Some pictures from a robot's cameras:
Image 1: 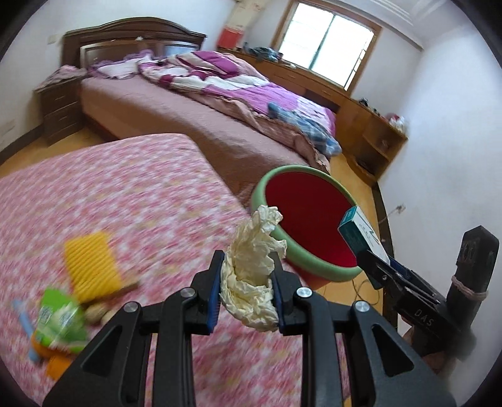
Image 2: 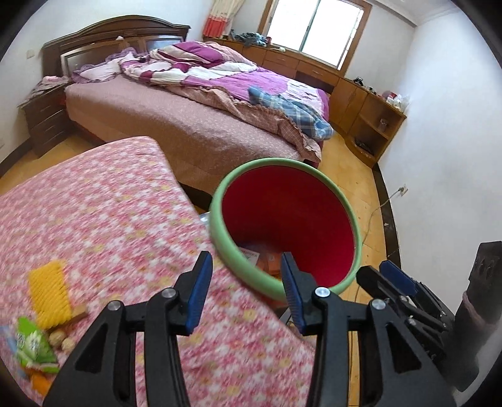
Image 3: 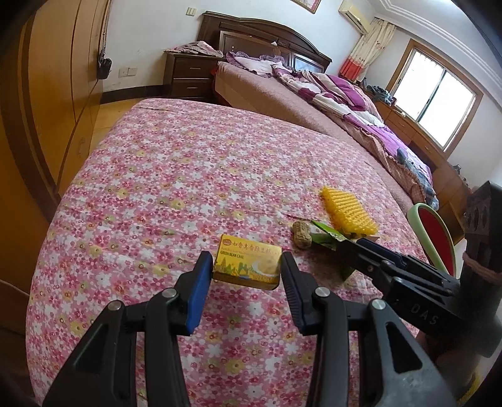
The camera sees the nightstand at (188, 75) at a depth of 1332 millimeters.
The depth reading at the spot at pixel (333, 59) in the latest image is 2257 millimeters.
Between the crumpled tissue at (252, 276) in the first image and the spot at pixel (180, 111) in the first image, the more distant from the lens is the spot at pixel (180, 111) in the first image.
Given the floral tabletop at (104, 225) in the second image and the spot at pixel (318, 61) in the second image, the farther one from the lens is the spot at pixel (318, 61) in the second image.
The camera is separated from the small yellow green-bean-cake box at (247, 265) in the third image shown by 111 millimeters.
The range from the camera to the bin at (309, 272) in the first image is 233 millimeters.
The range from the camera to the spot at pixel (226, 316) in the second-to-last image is 174 millimeters.
